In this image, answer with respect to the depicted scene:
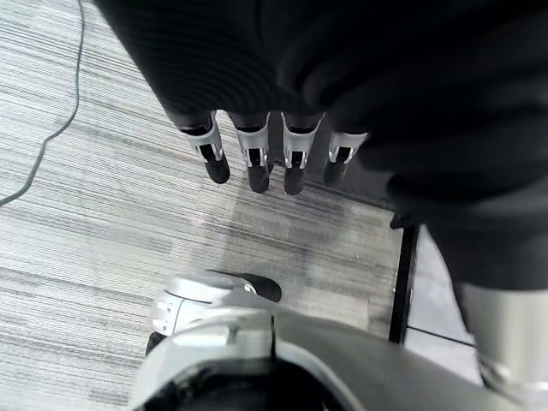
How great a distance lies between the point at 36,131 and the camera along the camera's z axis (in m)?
0.564

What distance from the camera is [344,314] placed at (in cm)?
66.2

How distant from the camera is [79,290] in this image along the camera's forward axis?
1.831 ft

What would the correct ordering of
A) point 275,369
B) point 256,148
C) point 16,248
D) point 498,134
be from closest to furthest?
point 498,134, point 275,369, point 256,148, point 16,248

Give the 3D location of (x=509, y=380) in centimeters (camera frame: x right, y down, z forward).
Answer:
(6.6, 4.6, 7.7)

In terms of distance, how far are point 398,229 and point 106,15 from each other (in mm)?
739

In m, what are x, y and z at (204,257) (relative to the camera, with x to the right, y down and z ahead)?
(-0.171, 0.083, 0.609)

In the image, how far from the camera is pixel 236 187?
63.5 centimetres

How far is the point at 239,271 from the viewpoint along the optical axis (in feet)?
2.038

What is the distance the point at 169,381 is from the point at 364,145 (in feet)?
0.374

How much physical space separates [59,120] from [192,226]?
35.5 cm

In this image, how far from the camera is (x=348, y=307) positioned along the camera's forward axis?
2.181 feet

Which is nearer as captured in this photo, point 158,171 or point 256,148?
point 256,148

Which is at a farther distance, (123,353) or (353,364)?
(123,353)

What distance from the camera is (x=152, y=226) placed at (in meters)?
0.593

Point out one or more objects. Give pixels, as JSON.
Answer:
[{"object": "striped floor", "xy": [77, 197]}]

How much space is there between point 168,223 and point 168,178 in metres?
0.103

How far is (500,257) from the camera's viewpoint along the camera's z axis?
0.200 feet
